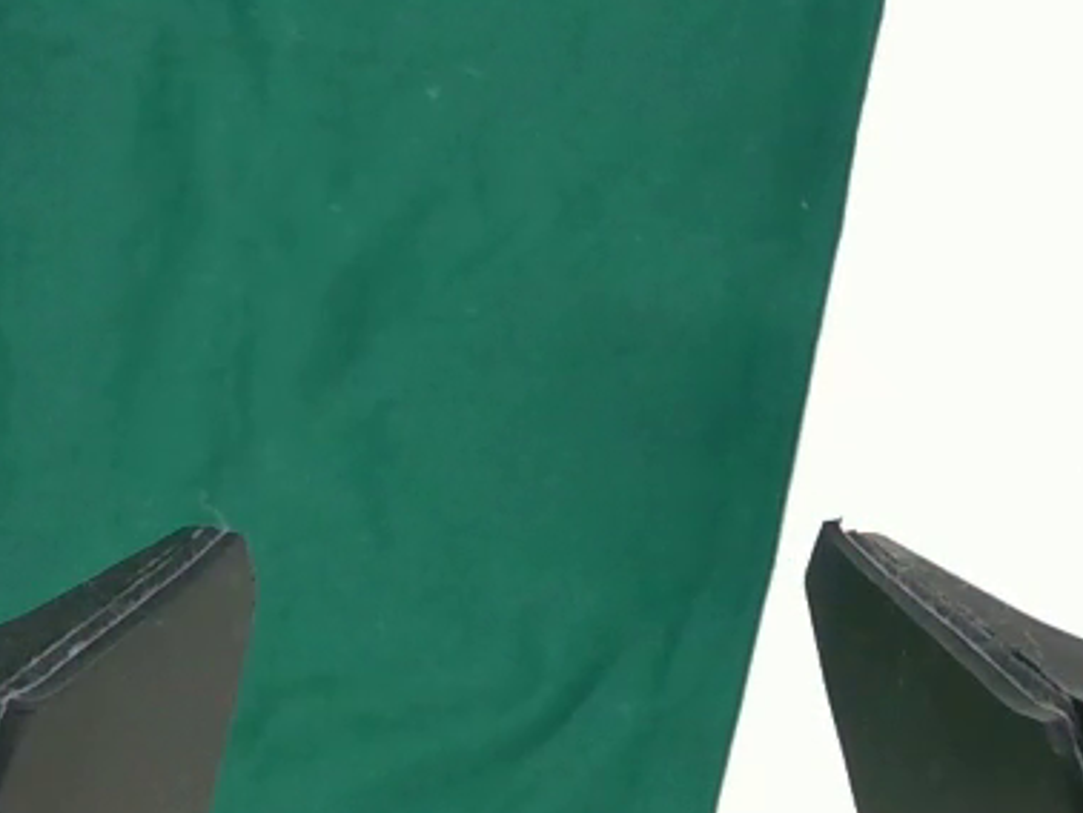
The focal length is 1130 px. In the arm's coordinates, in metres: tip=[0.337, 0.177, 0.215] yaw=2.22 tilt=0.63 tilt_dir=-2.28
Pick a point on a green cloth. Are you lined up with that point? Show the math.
Green cloth: pixel (316, 147)
Spot straight below the gripper: (621, 286)
Offset right in the image ≈ -0.095 m
Offset up in the image ≈ 0.041 m
Image right, in the arm's axes = (cos(yaw), sin(yaw)) = (cos(2.22), sin(2.22)) = (-0.605, 0.797)
Image up, in the arm's axes = (-sin(yaw), cos(yaw)) = (-0.797, -0.605)
Move = offset right · image right + offset up · image up = -0.095 · (-0.605, 0.797) + 0.041 · (-0.797, -0.605) = (0.025, -0.101) m
Goal = tip + move = (0.337, 0.177) + (0.025, -0.101) = (0.362, 0.076) m
Distance to move = √(0.025² + (-0.101)²) = 0.104 m
Lined up (within 0.02 m)? 0.104 ≥ 0.02, so no
